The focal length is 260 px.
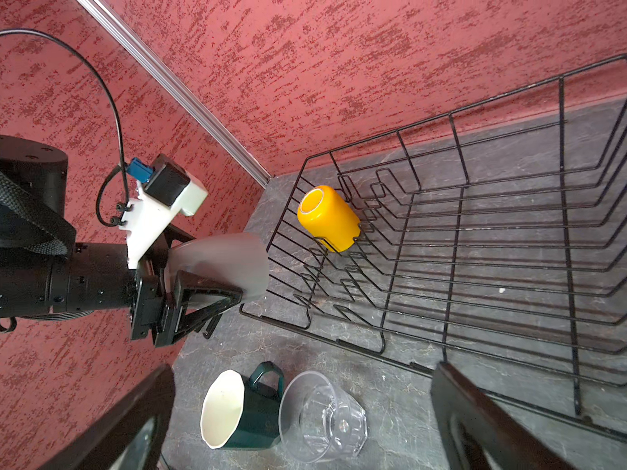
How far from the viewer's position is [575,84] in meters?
0.406

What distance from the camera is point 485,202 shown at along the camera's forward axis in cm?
41.2

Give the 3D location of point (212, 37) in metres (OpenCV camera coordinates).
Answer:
(-0.221, -0.400, 0.554)

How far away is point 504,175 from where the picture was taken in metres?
0.417

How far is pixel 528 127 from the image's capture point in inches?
17.05

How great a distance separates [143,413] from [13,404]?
757 millimetres

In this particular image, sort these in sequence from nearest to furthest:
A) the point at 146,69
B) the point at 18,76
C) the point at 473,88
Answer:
the point at 473,88 → the point at 18,76 → the point at 146,69

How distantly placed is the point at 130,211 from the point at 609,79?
624 mm

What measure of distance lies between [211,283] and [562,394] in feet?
1.154

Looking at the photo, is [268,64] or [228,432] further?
[268,64]

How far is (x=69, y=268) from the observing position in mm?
201

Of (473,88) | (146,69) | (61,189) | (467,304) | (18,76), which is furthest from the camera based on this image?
(146,69)

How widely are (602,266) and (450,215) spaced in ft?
0.544

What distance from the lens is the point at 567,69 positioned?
0.394 meters

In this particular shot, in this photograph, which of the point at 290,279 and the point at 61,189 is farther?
the point at 290,279

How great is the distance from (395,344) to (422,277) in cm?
9.6

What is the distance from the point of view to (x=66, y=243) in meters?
0.196

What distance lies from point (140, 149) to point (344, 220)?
1.881 feet

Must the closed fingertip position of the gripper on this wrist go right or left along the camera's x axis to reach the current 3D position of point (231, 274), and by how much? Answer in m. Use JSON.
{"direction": "left", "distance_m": 0.085}

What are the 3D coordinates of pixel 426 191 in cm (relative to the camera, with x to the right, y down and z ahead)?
(19.9, -7.3, 48.1)

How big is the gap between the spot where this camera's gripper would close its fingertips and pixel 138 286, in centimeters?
18.8

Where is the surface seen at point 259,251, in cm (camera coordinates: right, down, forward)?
(-6.4, 1.8, 30.6)

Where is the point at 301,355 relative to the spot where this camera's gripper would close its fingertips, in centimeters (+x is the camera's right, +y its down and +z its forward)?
(-1.8, 14.6, 36.5)

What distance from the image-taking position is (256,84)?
2.012 feet

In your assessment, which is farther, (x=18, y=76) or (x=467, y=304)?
(x=18, y=76)

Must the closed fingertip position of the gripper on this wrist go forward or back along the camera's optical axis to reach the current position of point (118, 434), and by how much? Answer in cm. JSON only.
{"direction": "back", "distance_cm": 3.6}

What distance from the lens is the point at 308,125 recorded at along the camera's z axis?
0.667 m
